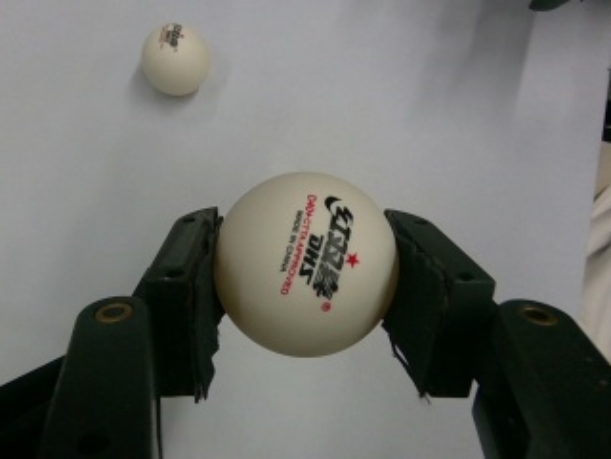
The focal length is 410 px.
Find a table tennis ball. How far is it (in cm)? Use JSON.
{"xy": [176, 60], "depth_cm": 23.0}
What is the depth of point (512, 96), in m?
0.279
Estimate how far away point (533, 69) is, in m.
0.285
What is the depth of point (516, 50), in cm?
28.8
